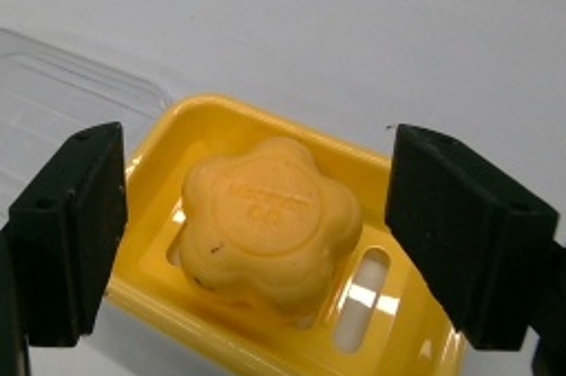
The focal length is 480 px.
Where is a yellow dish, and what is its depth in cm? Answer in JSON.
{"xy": [374, 357], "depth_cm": 16.6}
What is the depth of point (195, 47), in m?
0.271
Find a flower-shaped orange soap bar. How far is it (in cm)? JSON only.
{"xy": [273, 224], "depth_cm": 15.6}
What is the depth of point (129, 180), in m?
0.182
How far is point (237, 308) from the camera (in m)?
0.161
